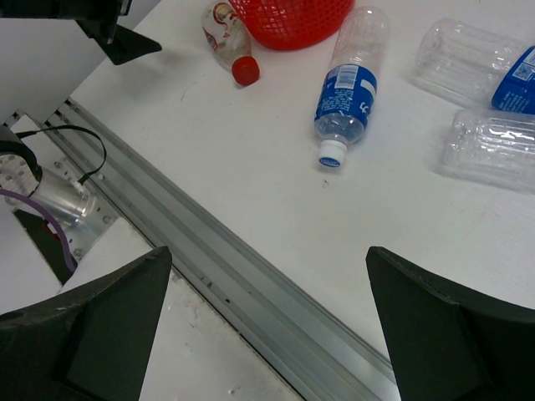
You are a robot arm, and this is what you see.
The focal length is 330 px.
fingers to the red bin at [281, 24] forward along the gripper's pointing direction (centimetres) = 41.5
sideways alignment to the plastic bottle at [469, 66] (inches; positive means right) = 9.5
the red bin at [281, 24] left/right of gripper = right
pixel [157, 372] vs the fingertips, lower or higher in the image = lower
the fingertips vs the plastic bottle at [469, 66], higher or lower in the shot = lower
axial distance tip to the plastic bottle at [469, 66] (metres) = 0.299
